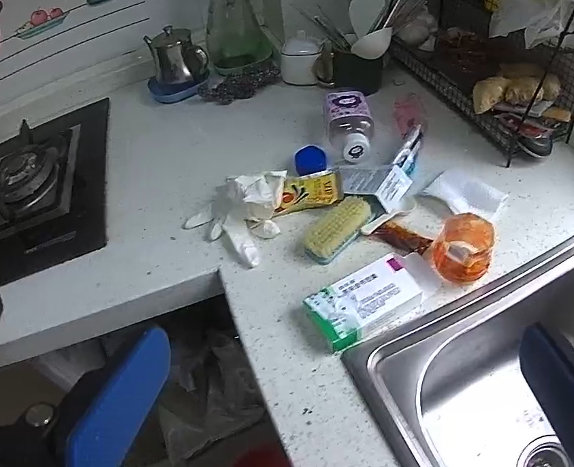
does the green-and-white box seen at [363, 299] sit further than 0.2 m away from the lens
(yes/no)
Yes.
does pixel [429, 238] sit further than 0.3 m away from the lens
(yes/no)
Yes.
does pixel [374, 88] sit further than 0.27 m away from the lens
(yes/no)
Yes.
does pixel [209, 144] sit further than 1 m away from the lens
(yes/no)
No.
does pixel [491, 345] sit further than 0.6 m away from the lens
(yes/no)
No.
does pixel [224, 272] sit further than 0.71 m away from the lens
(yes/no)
No.
